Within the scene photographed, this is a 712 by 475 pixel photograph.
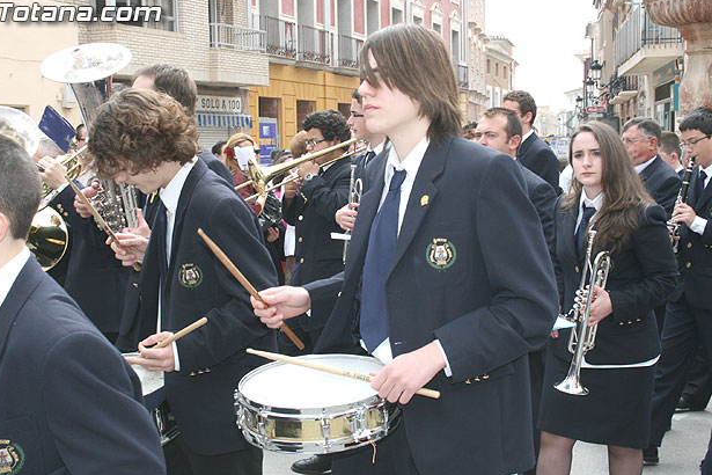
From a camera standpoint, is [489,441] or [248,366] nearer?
[489,441]

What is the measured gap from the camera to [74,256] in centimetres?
468

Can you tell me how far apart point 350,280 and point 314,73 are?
23.7m

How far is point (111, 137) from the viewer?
2.83 metres

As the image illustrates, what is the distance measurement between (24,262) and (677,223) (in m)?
4.90

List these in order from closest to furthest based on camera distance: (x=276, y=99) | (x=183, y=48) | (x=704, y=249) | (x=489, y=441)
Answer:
1. (x=489, y=441)
2. (x=704, y=249)
3. (x=183, y=48)
4. (x=276, y=99)

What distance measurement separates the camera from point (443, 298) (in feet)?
7.35

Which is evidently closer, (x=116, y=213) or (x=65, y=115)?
(x=116, y=213)

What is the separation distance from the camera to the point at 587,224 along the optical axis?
4087 mm

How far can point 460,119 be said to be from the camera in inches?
96.3

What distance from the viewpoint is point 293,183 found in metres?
5.96

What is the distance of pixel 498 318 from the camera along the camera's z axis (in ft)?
7.15

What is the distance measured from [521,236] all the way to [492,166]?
23cm

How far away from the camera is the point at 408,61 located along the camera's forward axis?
231 cm

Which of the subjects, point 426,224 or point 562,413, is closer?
point 426,224

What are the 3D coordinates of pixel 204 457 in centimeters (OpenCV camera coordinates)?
(-61, 88, 299)

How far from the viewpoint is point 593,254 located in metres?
3.92

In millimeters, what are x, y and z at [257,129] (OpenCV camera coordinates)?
(-2925, -3217, 22284)

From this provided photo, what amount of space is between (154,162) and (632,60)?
23414 millimetres

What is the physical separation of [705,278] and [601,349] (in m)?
1.92

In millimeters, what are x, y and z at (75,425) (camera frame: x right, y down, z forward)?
(-649, 436, 1735)

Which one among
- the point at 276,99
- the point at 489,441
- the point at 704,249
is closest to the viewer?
the point at 489,441

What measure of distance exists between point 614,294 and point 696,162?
2532mm
